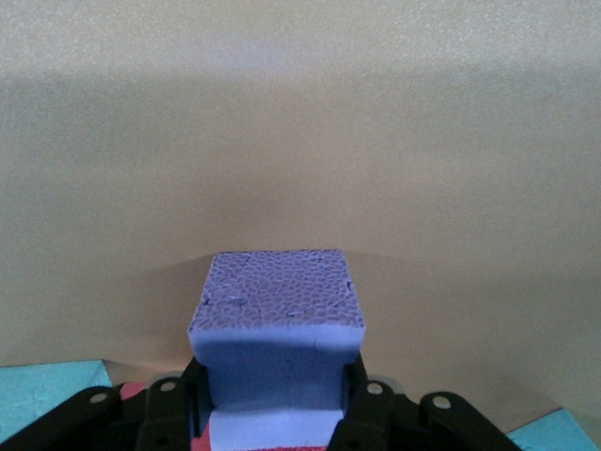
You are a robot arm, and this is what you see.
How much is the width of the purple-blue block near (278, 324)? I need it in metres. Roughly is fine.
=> 0.06
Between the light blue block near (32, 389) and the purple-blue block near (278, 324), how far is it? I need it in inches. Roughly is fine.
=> 6
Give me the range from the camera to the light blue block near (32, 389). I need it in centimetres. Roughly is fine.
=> 18
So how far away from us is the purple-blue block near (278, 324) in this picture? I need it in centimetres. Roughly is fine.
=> 12
